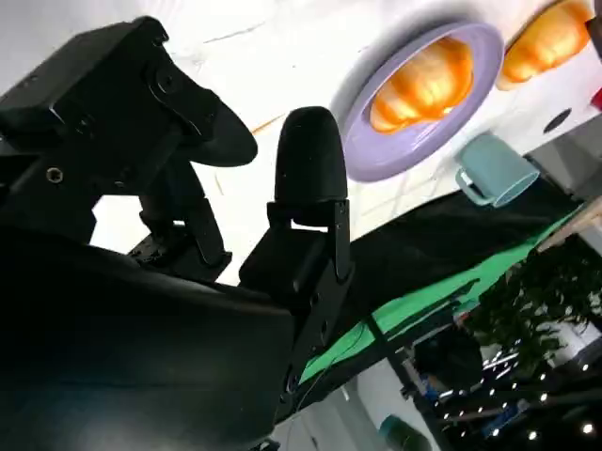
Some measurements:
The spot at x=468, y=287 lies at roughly 109.6 cm from the camera.
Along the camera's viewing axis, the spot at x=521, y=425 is 481.3 cm out.
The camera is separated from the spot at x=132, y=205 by 31.0 cm.
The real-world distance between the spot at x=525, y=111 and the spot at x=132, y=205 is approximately 57.7 cm.
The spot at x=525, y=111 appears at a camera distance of 56.6 cm.
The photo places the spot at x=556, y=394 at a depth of 450.5 cm.
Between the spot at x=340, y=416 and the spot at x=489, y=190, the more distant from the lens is the spot at x=340, y=416.
